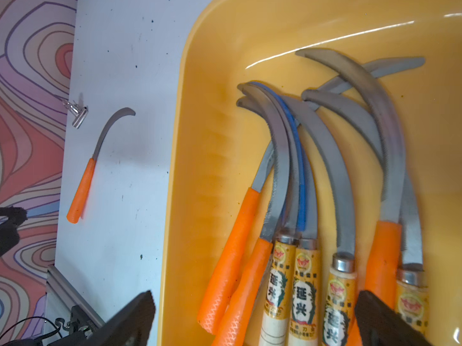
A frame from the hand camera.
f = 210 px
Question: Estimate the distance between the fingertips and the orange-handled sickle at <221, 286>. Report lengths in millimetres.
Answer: It's 141 millimeters.

